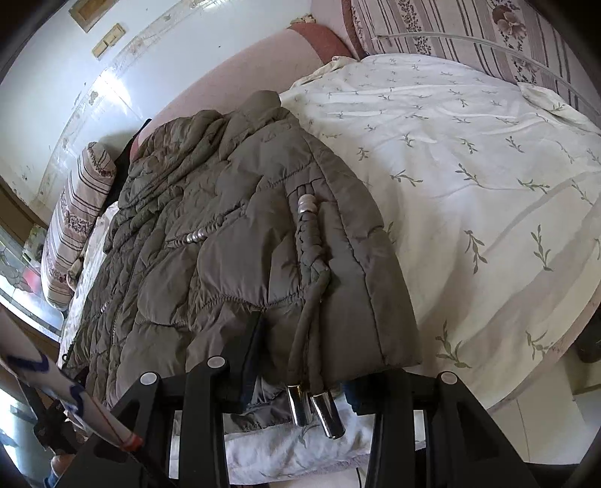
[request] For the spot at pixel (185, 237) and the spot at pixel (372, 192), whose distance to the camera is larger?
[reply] The farther one is the spot at pixel (185, 237).
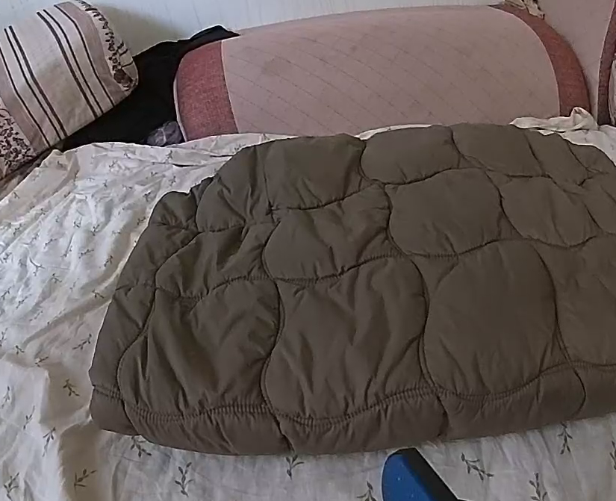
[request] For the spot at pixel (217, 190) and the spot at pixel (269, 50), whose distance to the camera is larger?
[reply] The farther one is the spot at pixel (269, 50).
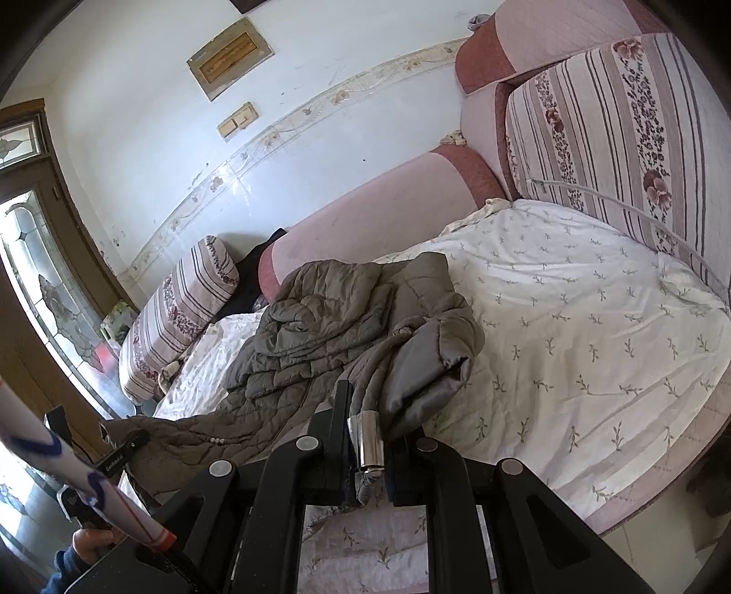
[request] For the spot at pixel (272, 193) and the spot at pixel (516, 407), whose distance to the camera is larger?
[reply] The farther one is the spot at pixel (272, 193).
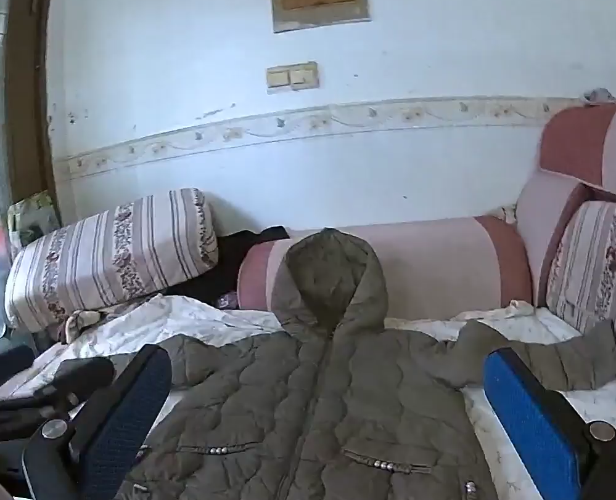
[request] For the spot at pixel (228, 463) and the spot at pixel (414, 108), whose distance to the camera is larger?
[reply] The farther one is the spot at pixel (414, 108).
